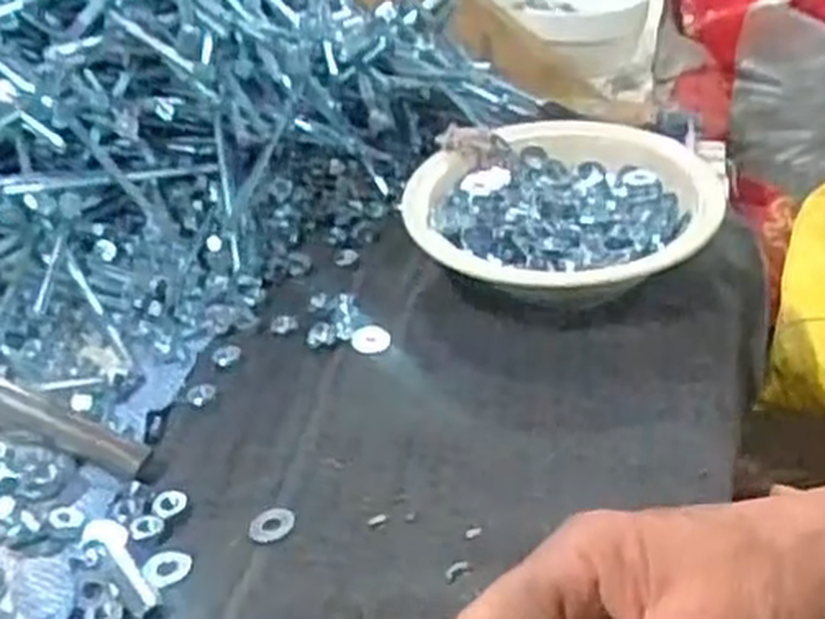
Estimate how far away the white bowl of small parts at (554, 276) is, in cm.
60.0
